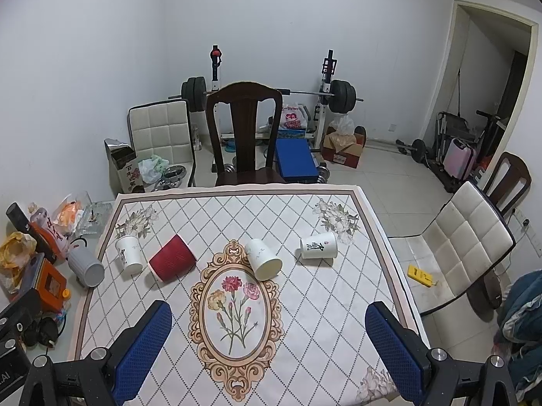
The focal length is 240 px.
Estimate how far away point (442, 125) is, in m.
2.124
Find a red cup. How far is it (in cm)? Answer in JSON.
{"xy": [172, 258], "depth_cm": 53.8}
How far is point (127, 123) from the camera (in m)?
1.193
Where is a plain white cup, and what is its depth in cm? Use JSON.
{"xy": [263, 259], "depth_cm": 54.9}
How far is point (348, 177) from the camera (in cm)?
211.0
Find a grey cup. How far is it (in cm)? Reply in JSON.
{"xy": [86, 265], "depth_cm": 49.1}
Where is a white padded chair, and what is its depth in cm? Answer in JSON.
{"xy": [464, 243], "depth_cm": 82.8}
